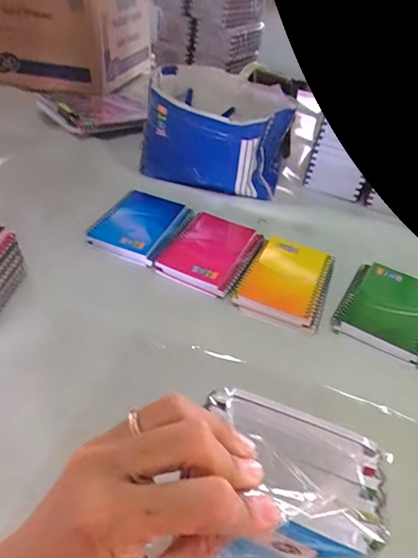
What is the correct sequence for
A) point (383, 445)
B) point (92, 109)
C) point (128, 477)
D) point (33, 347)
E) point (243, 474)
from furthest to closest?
1. point (92, 109)
2. point (33, 347)
3. point (383, 445)
4. point (243, 474)
5. point (128, 477)

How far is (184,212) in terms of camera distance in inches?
22.07

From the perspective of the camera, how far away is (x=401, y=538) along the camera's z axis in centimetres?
29.9

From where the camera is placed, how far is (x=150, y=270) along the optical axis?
487 mm

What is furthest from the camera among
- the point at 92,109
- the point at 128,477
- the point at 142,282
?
the point at 92,109

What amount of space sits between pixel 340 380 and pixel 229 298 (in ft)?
0.466

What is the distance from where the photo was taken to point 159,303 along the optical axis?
1.465 feet

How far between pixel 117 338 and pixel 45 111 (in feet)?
1.593

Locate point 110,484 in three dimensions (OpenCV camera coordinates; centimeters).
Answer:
(-3.8, 7.8, 16.0)

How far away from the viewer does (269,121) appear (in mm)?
540

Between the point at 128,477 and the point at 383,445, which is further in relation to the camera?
the point at 383,445

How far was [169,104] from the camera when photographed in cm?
54.2

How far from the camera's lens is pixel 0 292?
0.418 m

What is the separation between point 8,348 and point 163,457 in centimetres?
28.5

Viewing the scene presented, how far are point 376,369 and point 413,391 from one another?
3.7cm

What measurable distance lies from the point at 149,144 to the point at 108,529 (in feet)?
1.774

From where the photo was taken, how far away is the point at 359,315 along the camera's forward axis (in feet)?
1.460

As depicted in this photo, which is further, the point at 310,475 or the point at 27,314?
the point at 27,314

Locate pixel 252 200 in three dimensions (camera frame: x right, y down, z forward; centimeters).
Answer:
(6.4, -11.5, 61.4)

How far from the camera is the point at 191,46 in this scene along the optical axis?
791 mm

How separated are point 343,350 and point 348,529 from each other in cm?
25.9

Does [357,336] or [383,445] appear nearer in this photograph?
[383,445]

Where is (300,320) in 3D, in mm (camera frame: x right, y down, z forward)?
(97, 44, 442)
